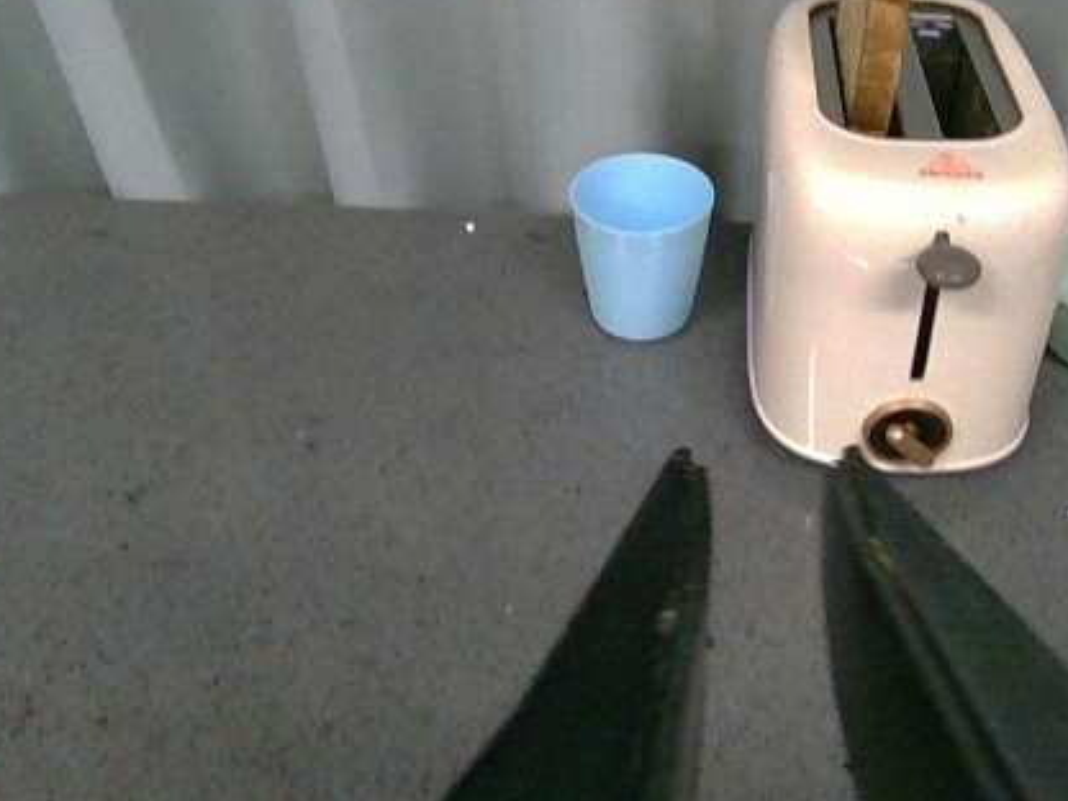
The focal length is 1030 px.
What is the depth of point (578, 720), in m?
0.06
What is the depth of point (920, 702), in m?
0.07
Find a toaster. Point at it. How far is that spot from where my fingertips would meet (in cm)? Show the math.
Where the fingertips would meet: pixel (751, 485), depth ≈ 10.2 cm
Toaster: pixel (910, 247), depth ≈ 40.8 cm
Forward = object depth - fingertip depth = 40.8 - 10.2 = 30.6 cm
Right of the fingertips ≈ 9.0 cm
Down from the fingertips ≈ -3.0 cm
Total distance = sqrt(forward^2 + right^2 + down^2) = sqrt(30.6^2 + 9.0^2 + (-3.0)^2) = 32.0 cm
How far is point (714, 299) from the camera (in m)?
0.61
